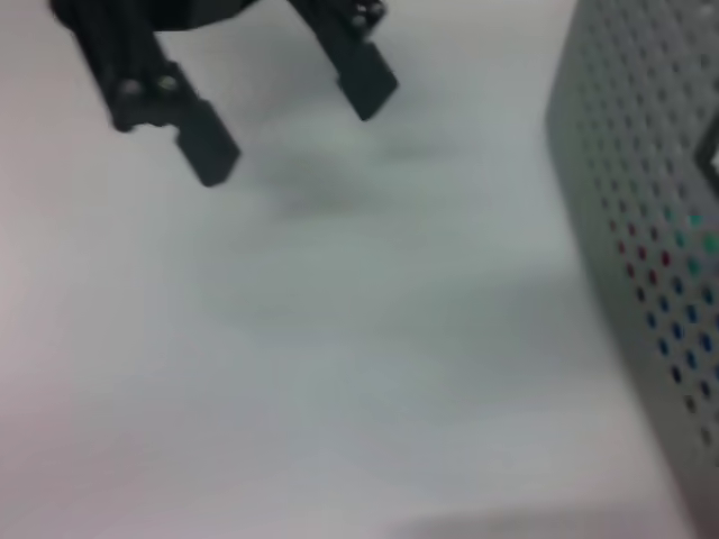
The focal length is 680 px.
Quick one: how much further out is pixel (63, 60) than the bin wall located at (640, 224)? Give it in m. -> 0.119 m.
